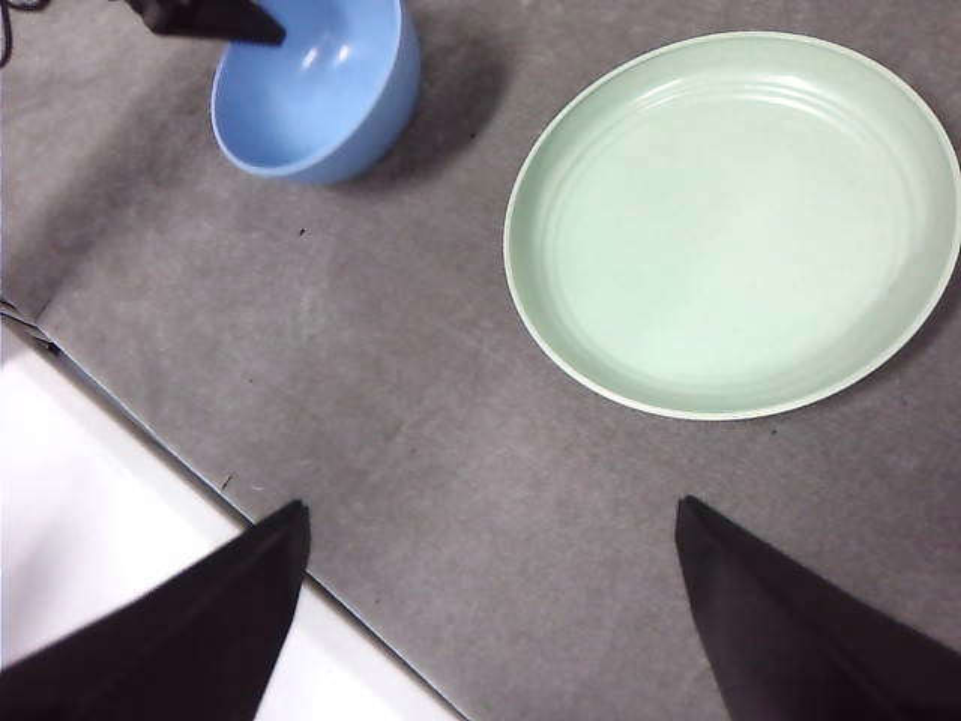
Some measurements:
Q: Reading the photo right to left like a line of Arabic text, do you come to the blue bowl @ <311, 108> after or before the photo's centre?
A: After
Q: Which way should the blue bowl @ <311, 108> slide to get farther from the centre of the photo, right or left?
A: Left
